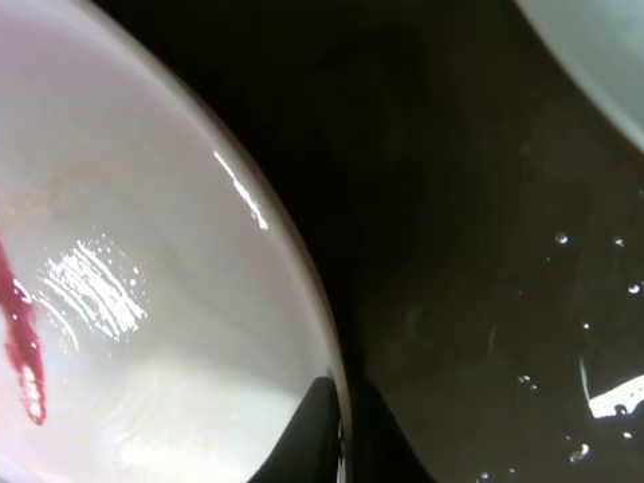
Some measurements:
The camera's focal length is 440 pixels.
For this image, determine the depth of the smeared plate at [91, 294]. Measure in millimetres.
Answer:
Approx. 108 millimetres
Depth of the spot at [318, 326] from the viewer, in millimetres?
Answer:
Approx. 93 millimetres
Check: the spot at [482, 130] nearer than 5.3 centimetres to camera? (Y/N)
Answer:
N
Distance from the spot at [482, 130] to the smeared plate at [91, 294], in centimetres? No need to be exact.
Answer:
Approx. 10 centimetres
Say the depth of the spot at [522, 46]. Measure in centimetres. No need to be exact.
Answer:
Approx. 7 centimetres
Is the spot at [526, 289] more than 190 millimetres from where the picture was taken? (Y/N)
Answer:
N
